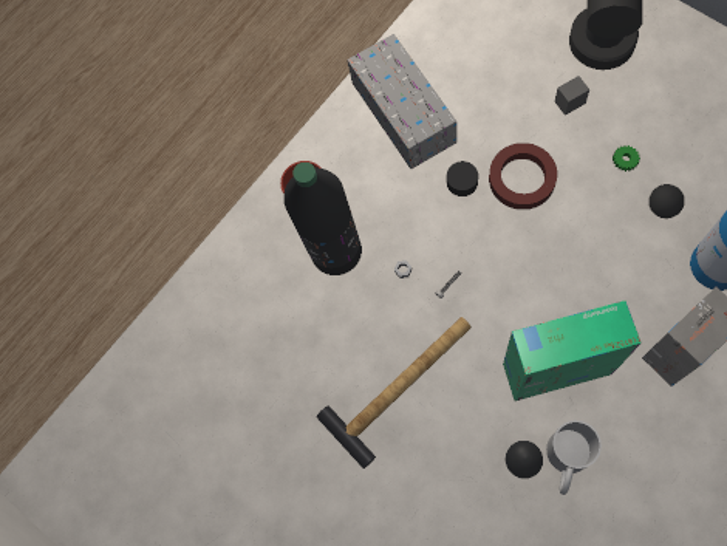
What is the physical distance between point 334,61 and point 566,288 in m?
1.382

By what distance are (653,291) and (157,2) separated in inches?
75.57

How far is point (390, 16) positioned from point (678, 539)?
1.801m

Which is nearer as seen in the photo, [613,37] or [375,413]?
[375,413]

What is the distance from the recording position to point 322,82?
2449mm

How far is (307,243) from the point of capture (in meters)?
1.258

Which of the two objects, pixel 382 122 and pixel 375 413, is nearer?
pixel 375 413

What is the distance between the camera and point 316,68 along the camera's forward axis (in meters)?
2.466

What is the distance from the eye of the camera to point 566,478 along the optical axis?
1.160 meters

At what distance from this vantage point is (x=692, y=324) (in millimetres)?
1123

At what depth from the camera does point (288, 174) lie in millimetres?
1332

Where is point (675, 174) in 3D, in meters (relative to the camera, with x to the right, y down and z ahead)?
(0.532, -0.169, 1.372)

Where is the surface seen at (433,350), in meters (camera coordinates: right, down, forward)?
(0.112, 0.123, 1.295)

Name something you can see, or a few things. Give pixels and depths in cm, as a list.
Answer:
- box [569,350]: 108.2 cm
- mug [573,450]: 124.4 cm

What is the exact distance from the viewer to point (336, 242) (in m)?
1.242

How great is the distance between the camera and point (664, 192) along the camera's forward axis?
1306mm

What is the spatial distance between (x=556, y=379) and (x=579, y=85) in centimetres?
52.9
